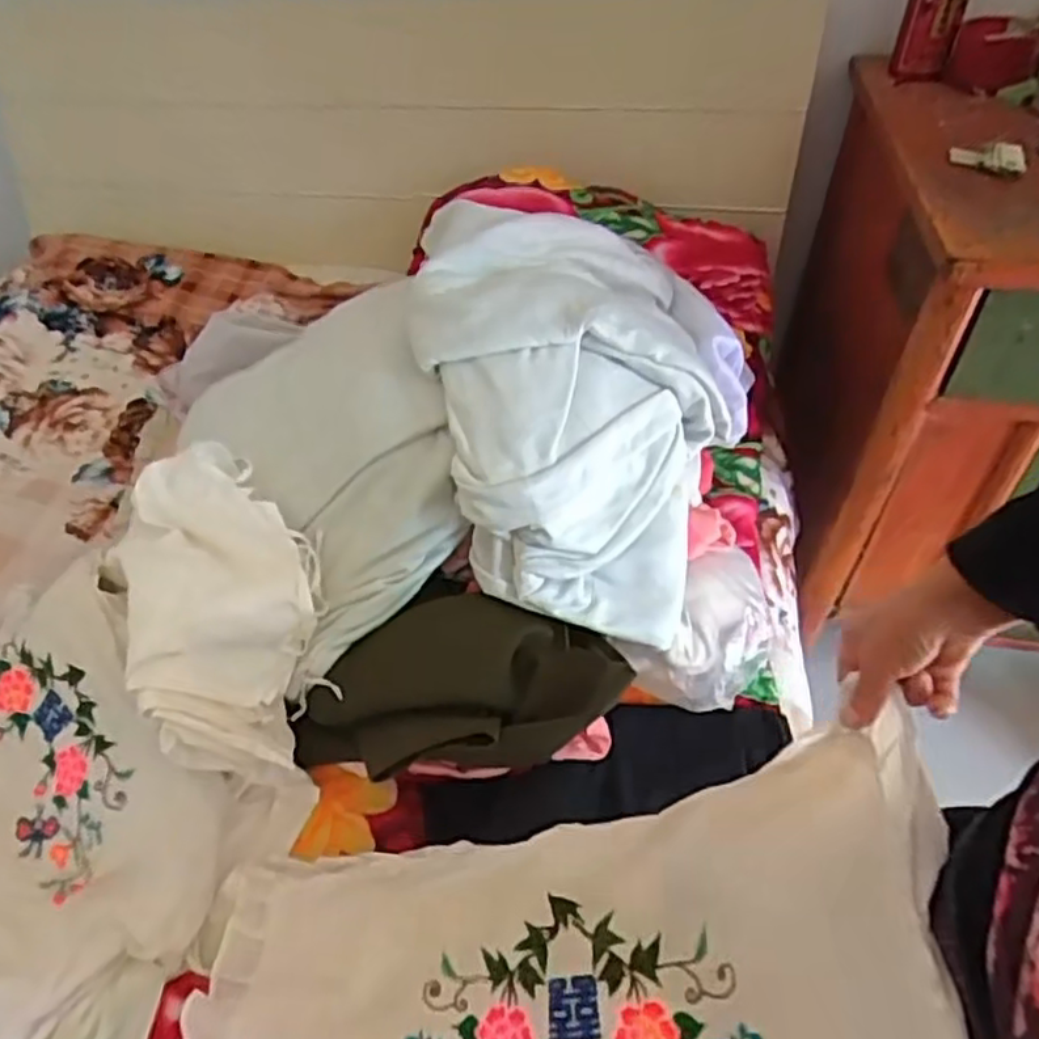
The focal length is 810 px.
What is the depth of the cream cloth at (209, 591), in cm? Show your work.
Edge pixels: (209, 443), (209, 769)
Real span ≈ 34.3 cm
Span in the image = 769 - 443 = 326 px
Depth = focal length · real span / span in the image = 810 · 34.3 / 326 = 85.2 cm
